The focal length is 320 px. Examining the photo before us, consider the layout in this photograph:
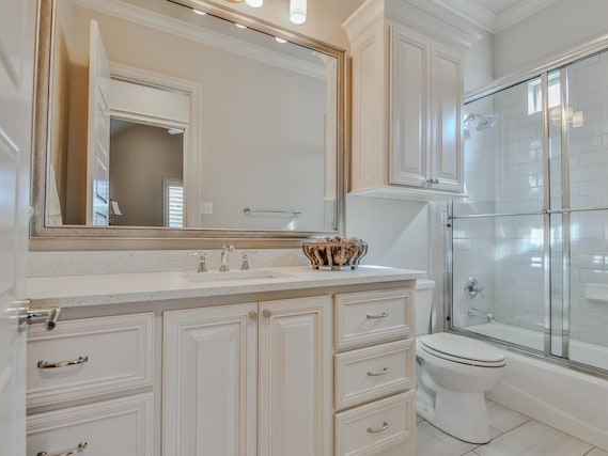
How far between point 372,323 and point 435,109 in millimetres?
1307

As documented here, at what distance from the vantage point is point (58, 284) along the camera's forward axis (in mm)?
1030

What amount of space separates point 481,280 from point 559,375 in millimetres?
889

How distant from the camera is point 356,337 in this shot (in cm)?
130

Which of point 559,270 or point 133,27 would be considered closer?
point 133,27

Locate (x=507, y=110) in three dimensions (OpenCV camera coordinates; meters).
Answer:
(1.63, -0.94, 2.61)

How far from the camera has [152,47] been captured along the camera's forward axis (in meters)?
1.44

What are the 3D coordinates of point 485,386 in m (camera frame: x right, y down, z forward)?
(0.92, 0.81, 1.65)

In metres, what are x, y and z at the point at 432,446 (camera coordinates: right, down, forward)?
(0.65, 1.12, 1.65)

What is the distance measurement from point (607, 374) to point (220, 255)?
2116mm

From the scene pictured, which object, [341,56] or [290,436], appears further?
[341,56]

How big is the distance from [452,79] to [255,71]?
118cm

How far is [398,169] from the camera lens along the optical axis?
176cm

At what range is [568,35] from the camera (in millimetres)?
2371

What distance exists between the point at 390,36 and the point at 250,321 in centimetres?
163

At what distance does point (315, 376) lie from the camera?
122cm

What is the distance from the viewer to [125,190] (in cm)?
139

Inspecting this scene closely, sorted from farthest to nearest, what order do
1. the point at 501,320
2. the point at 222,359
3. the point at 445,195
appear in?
the point at 501,320 → the point at 445,195 → the point at 222,359

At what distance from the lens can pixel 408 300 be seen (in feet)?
4.83

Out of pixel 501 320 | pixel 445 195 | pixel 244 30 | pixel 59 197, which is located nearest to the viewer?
pixel 59 197

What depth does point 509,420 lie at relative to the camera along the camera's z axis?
6.27 ft

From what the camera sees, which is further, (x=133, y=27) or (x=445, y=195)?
(x=445, y=195)

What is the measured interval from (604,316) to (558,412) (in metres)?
0.86
